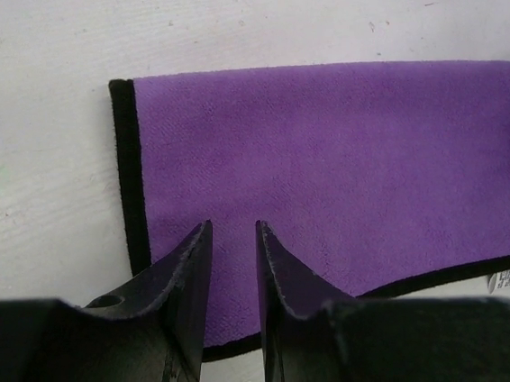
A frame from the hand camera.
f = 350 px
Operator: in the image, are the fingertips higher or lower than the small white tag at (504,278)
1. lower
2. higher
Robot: 2.
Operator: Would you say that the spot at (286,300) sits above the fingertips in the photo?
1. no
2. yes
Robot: 1.
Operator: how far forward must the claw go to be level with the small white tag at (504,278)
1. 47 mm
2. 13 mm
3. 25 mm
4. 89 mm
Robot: 3.
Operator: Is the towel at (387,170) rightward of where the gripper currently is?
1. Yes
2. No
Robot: 1.
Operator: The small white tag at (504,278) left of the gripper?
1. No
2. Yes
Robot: 1.
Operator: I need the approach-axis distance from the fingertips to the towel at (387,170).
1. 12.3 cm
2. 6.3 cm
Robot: 2.
